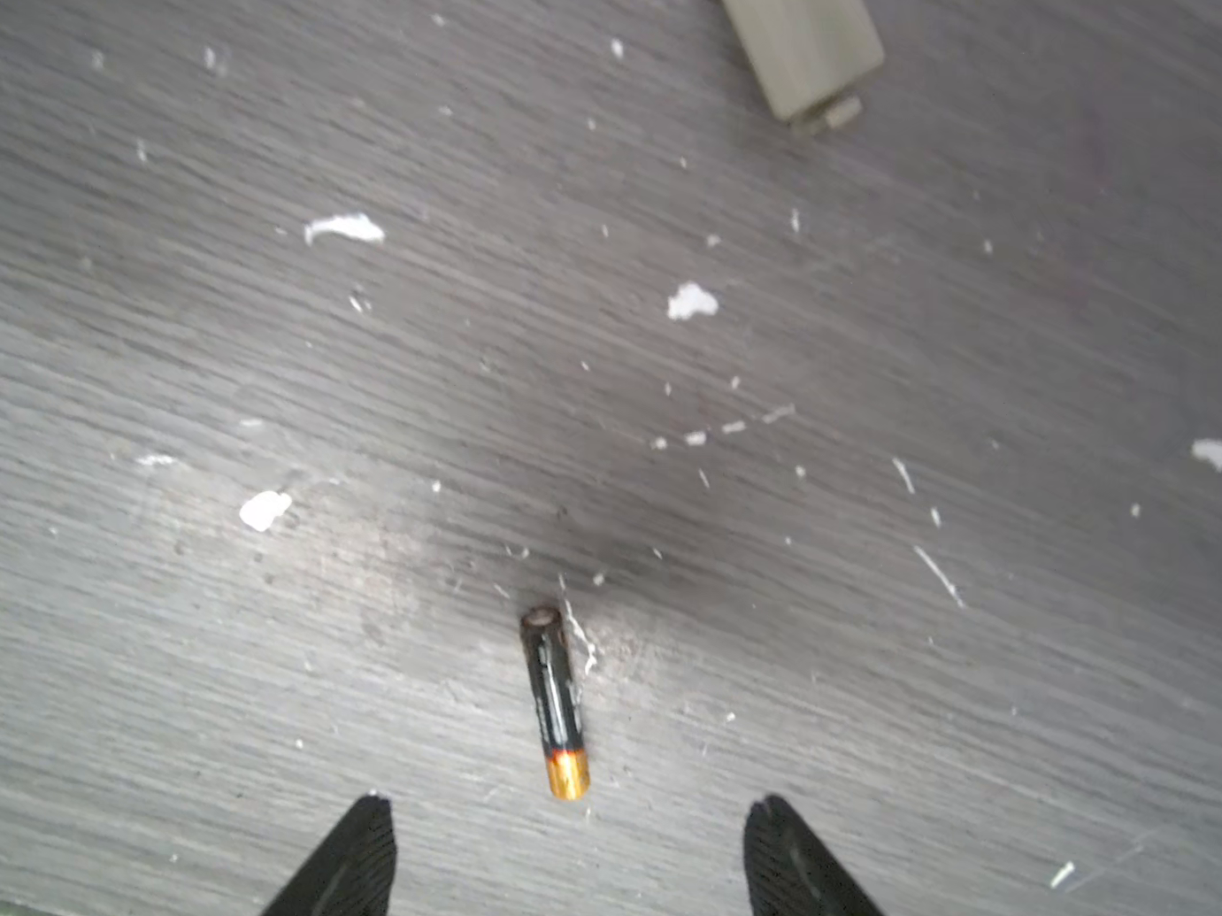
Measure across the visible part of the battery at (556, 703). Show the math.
Real size ≈ 4.6 cm
Opposite edges: (537, 605), (575, 800)
Size in the image = √((575 - 537)² + (800 - 605)²) = 199 px
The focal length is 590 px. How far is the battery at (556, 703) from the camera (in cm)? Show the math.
Distance = focal length · real size / size in the image = 590 · 4.6 / 199 = 13.6 cm
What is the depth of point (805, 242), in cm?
13.1
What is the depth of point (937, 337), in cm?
13.7
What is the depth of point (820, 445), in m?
0.14
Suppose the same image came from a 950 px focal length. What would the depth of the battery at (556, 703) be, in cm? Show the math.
Distance = focal length · real size / size in the image = 950 · 4.6 / 199 = 22.0 cm
